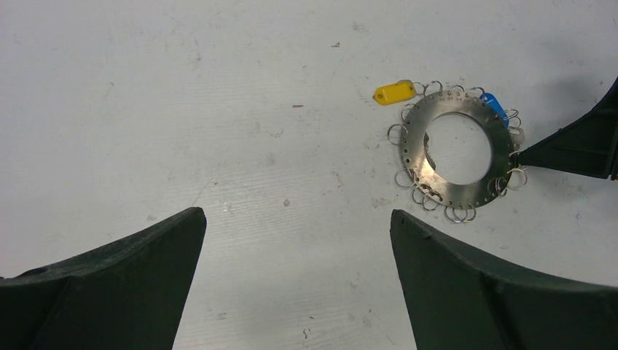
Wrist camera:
Decreasing the gripper's distance from the yellow-tagged key at <396, 92> requires a lateral move to the right.
With respect to the fingertips, the blue-tagged key at <487, 98> shows up on the right side of the frame.
